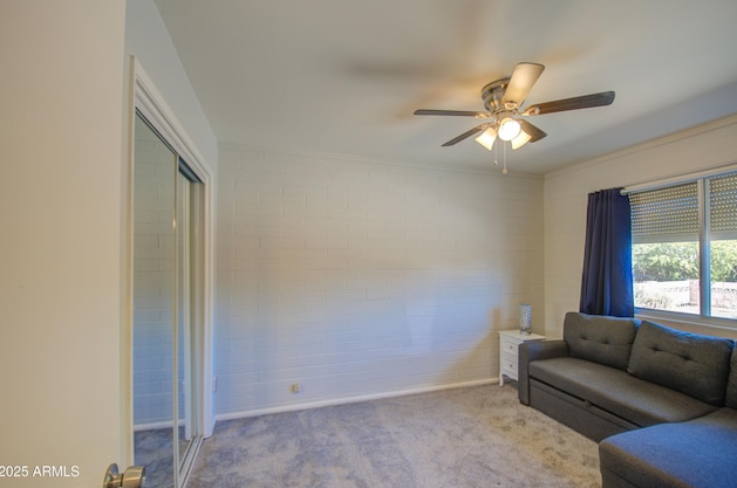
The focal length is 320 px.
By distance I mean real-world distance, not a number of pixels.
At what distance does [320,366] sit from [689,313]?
11.0 ft

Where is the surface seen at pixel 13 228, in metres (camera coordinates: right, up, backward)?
(-0.48, 0.02, -0.43)

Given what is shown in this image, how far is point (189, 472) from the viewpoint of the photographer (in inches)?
84.9

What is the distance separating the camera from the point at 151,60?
4.38 ft

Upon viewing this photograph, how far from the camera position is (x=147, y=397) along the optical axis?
4.94 ft

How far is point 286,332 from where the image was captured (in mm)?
3097

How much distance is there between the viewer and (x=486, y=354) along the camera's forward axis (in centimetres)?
376

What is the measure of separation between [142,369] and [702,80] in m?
3.45

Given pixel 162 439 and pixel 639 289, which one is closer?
pixel 162 439

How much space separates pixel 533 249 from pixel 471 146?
70.1 inches

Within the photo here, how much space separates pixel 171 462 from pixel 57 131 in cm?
208

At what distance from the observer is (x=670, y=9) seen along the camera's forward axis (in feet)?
4.52

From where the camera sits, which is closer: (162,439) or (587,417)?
(162,439)

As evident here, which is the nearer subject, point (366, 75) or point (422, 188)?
point (366, 75)

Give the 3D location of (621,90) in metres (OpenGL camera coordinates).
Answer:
(1.63, 0.99, -2.02)

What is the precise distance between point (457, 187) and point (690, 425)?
107 inches

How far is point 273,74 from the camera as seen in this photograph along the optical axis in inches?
74.7

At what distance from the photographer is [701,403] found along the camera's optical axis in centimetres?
212

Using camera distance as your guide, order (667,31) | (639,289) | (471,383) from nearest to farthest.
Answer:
1. (667,31)
2. (639,289)
3. (471,383)

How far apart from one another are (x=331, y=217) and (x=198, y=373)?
1801mm

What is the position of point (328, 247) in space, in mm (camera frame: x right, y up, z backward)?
(-408, -35, -3260)

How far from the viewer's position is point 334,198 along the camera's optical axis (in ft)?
10.8

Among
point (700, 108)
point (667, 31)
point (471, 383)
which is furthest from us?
point (471, 383)
